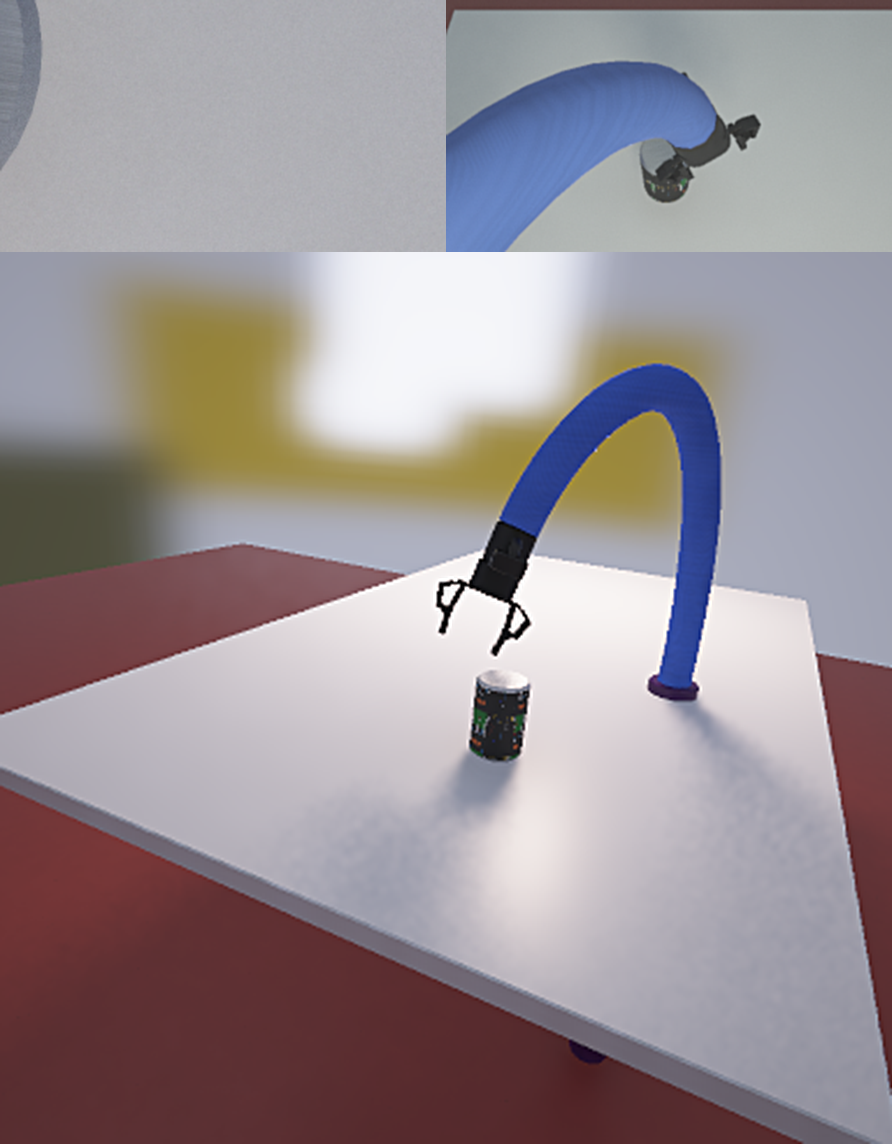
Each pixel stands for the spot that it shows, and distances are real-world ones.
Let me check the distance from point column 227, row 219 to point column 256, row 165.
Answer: 2.2cm
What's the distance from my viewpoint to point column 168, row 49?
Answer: 26.1cm
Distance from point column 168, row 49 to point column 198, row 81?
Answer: 1.6cm
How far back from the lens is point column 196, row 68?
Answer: 26.5cm
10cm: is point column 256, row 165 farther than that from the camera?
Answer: yep
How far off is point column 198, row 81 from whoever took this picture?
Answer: 26.5cm
